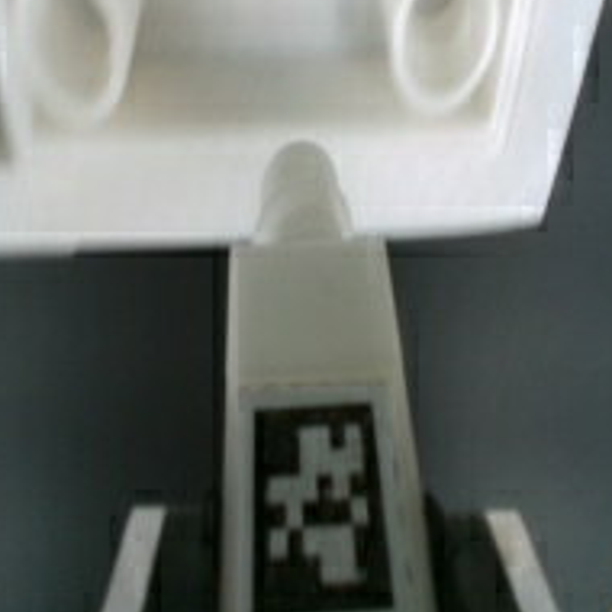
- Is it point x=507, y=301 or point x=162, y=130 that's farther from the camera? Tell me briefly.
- Comparing how far point x=507, y=301 and point x=162, y=130 are from the camera, the farther is point x=507, y=301.
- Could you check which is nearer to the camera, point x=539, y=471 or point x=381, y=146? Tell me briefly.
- Checking point x=539, y=471 against point x=381, y=146, the one with less depth is point x=381, y=146.
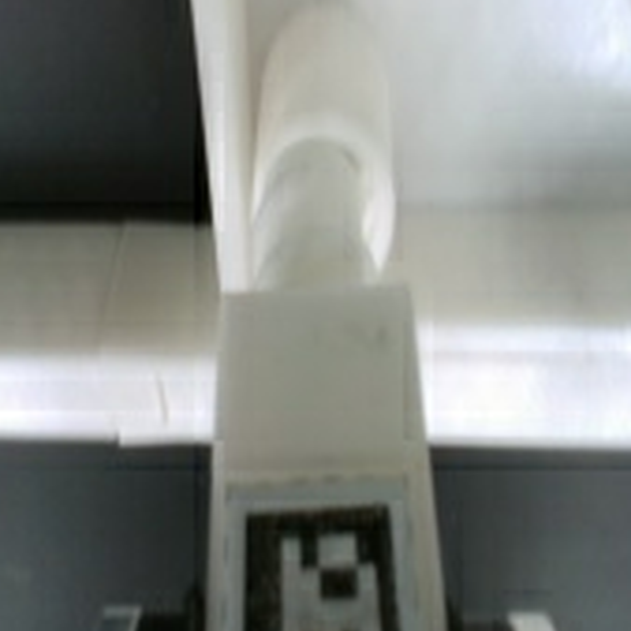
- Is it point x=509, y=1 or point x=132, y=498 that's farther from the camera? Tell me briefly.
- Comparing how far point x=509, y=1 and point x=132, y=498 are from the camera, the farther is point x=132, y=498.
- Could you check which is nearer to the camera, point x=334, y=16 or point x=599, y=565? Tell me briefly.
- Checking point x=334, y=16 against point x=599, y=565, the one with less depth is point x=334, y=16.
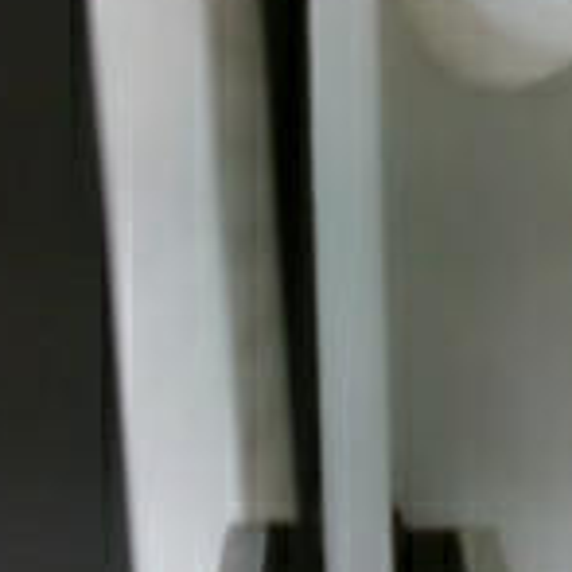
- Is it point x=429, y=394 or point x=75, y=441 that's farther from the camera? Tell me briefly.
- Comparing how far point x=429, y=394 and point x=75, y=441 are from the camera, the farther is point x=75, y=441.
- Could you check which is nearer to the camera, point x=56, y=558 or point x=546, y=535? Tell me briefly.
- Checking point x=56, y=558 against point x=546, y=535, the one with less depth is point x=546, y=535.
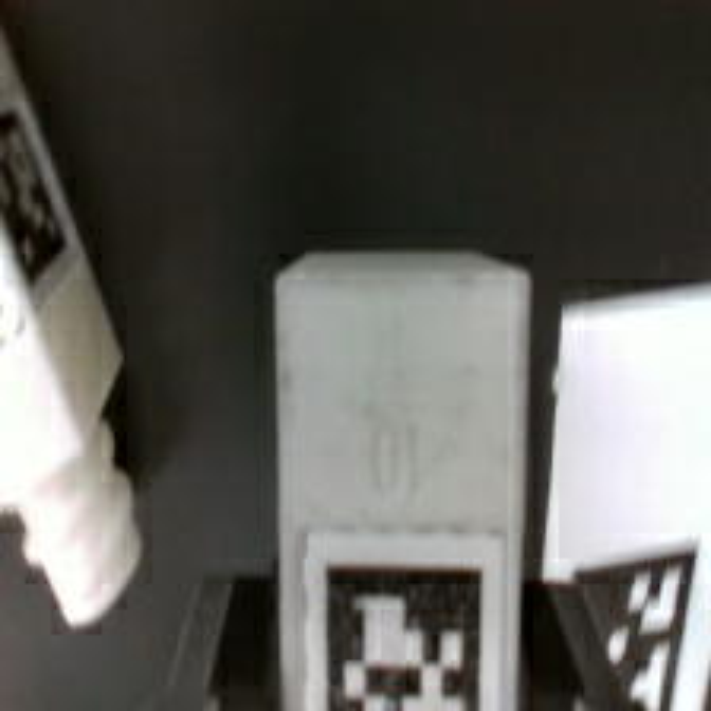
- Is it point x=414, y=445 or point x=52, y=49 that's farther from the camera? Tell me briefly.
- Comparing how far point x=414, y=445 and point x=52, y=49 are from the camera, the farther is point x=52, y=49.
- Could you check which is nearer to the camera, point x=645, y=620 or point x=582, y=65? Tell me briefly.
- Checking point x=645, y=620 against point x=582, y=65, the one with less depth is point x=582, y=65.
